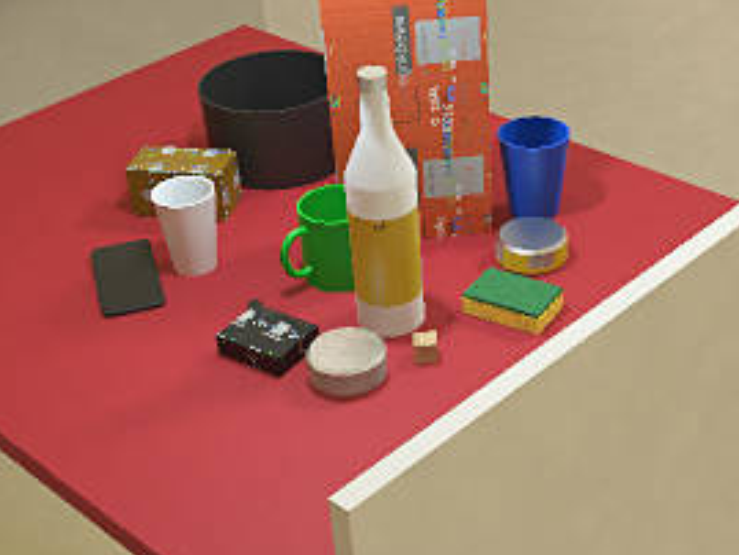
1. What's the range from the camera to the box at (185,163)? [m] Return JSON.
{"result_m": 1.70}
2. Tell me how far into the scene the surface at (515,287) sits, measured from the camera. [m] Return JSON.
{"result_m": 1.48}
3. Report the point-to-point distance between the surface at (166,336) and the box at (185,163). [m] Return JSON.
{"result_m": 0.29}
4. Please estimate how far the sponge at (512,300) lies from the phone at (127,278). [m] Return JSON.
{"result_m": 0.47}
5. The sponge at (512,300): less than 0.61 m from camera? Return JSON.
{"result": false}
6. Estimate the distance that separates the surface at (328,259) and the surface at (581,199). [m] Return JSON.
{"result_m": 0.37}
